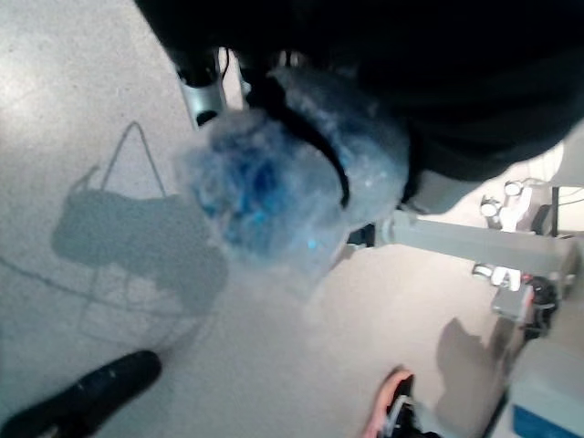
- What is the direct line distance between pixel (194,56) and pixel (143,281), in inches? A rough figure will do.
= 17
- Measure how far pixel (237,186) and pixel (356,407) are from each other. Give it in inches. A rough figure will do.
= 34
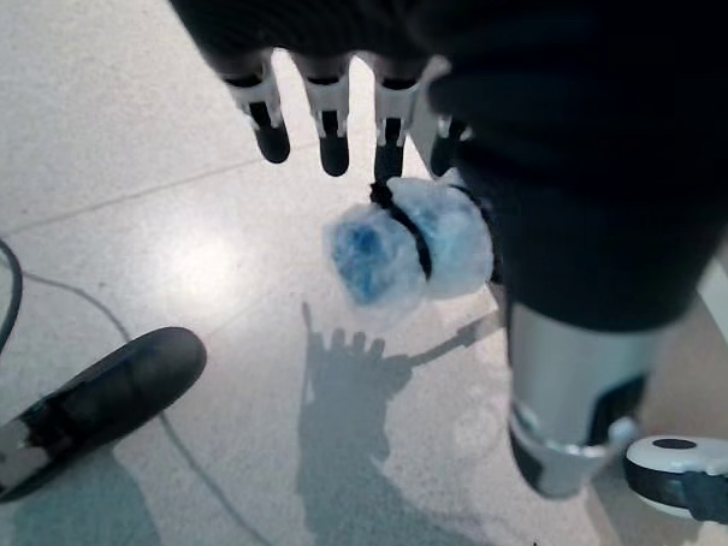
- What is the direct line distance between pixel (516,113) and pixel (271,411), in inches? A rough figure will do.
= 15
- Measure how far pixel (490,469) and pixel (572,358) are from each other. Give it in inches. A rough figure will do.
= 15
